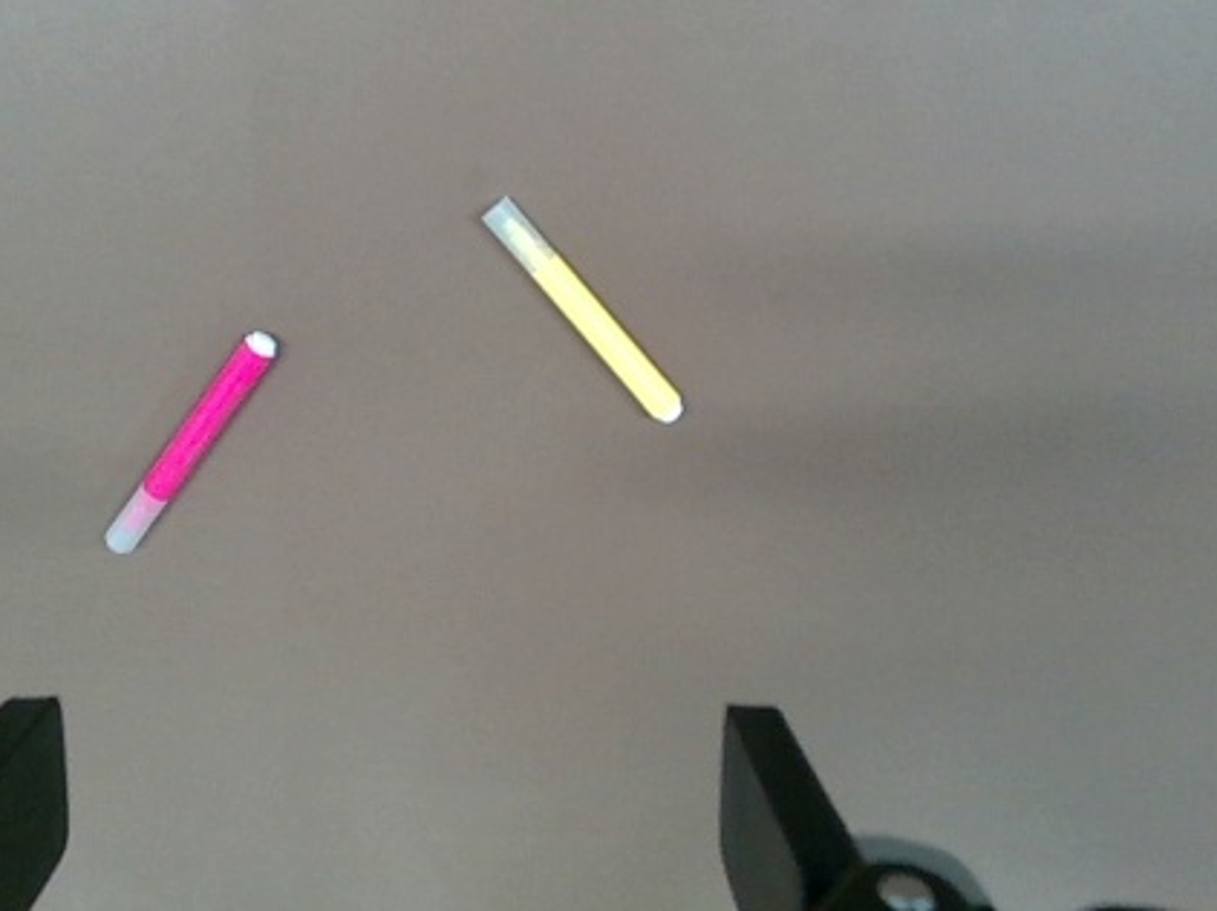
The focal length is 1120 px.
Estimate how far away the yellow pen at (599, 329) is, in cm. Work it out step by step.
Actual span ≈ 13.5 cm
Edges: (492, 204), (676, 419)
Span in the image = √((676 − 492)² + (419 − 204)²) = 283 px
Distance from the camera = focal length × actual span ÷ span in the image = 1120 × 13.5 ÷ 283 = 53.4 cm
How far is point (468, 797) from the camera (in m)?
0.592
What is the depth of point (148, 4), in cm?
49.1
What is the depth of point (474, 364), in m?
0.532
